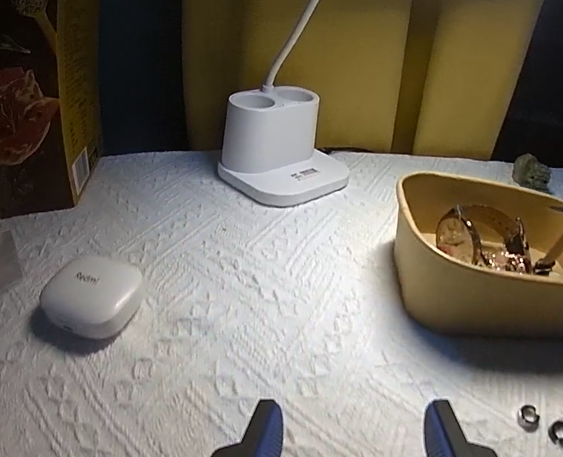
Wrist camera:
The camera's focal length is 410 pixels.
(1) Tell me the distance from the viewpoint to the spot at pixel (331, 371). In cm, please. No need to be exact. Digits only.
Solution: 20
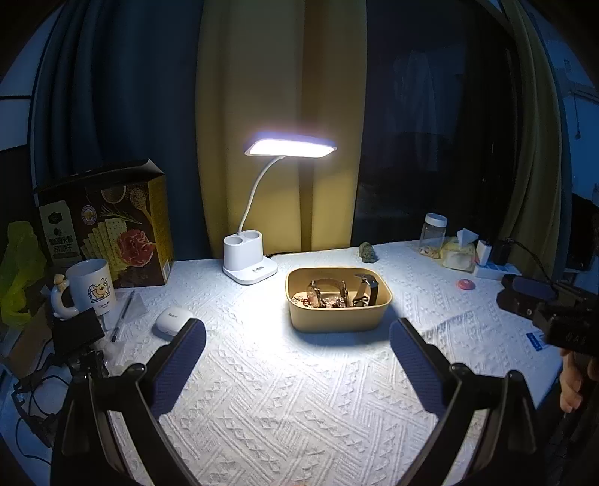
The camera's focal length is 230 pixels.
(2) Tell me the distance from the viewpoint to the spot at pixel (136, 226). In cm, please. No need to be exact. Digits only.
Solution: 35
